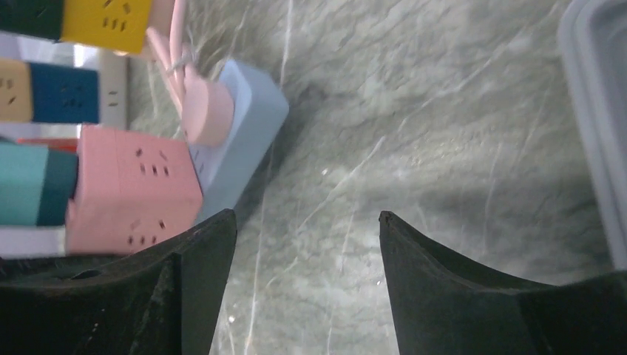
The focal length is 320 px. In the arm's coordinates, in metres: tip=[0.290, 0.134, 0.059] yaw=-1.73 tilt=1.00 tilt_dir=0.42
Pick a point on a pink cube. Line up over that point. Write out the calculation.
Pink cube: pixel (134, 207)
Going straight down, the gripper lands at: (364, 202)
Error right in the image: about -0.085 m
Error up in the image: about 0.000 m
Image right, in the arm's axes = (cos(yaw), sin(yaw)) = (cos(-1.73), sin(-1.73)) = (-0.159, -0.987)
Image up, in the arm's axes = (-sin(yaw), cos(yaw)) = (0.987, -0.159)
Move = error right * image right + error up * image up = -0.085 * (-0.159, -0.987) + 0.000 * (0.987, -0.159) = (0.014, 0.084) m
Goal = tip + move = (0.290, 0.134) + (0.014, 0.084) = (0.304, 0.218) m
Length of the move = sqrt(0.014^2 + 0.084^2) = 0.085 m
Already lined up (within 0.02 m)? 0.085 >= 0.02, so no
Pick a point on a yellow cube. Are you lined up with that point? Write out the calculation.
Yellow cube: pixel (105, 24)
Going straight down, the gripper lands at: (364, 202)
Error right in the image: about -0.191 m
Error up in the image: about 0.126 m
Image right, in the arm's axes = (cos(yaw), sin(yaw)) = (cos(-1.73), sin(-1.73)) = (-0.159, -0.987)
Image up, in the arm's axes = (-sin(yaw), cos(yaw)) = (0.987, -0.159)
Move = error right * image right + error up * image up = -0.191 * (-0.159, -0.987) + 0.126 * (0.987, -0.159) = (0.155, 0.168) m
Goal = tip + move = (0.290, 0.134) + (0.155, 0.168) = (0.445, 0.302) m
Length of the move = sqrt(0.155^2 + 0.168^2) = 0.229 m
Lined up (within 0.02 m)? 0.229 >= 0.02, so no
